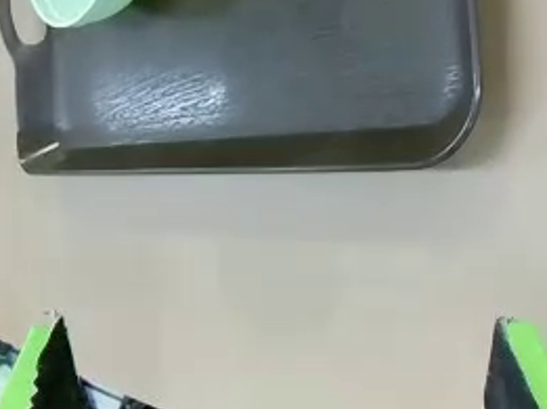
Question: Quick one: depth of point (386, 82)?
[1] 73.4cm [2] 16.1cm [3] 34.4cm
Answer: 3

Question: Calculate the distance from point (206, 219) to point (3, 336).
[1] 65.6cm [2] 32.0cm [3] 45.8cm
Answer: 2

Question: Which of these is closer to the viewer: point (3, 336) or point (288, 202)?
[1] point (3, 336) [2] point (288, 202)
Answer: 2

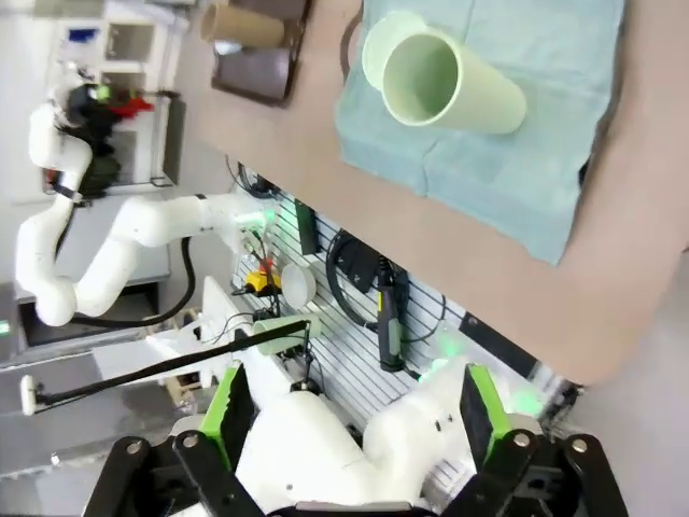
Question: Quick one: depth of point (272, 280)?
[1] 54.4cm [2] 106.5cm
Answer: 2

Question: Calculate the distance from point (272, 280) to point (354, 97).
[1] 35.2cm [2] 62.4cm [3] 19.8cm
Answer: 2

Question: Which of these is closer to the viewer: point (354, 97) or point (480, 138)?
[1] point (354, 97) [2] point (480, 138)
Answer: 2

